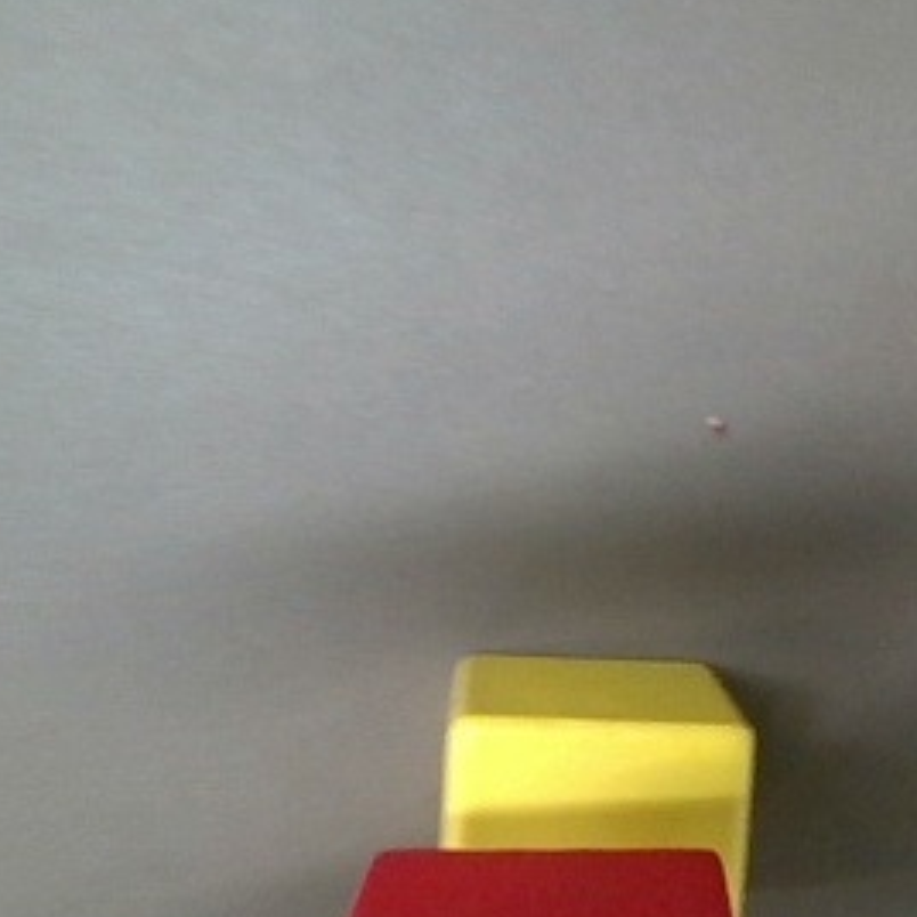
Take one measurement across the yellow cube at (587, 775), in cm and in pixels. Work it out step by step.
True size ~ 5.2 cm
Edge pixels: (442, 760), (752, 794)
Size in pixels = sqrt((752 - 442)**2 + (794 - 760)**2) = 312 px
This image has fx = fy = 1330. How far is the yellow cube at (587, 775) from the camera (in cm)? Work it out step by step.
Depth = focal length * true size / size in pixels = 1330 * 5.2 / 312 = 22.2 cm
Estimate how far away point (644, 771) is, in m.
0.222
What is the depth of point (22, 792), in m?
0.259
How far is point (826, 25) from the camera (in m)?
0.245
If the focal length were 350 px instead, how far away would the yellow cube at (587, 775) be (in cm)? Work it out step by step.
Depth = focal length * true size / size in pixels = 350 * 5.2 / 312 = 5.8 cm
